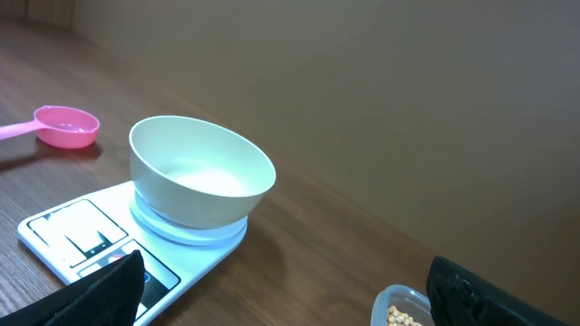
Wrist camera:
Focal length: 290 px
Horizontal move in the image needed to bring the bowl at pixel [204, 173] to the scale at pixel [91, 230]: left.
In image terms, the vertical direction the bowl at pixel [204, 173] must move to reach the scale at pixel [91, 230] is down.
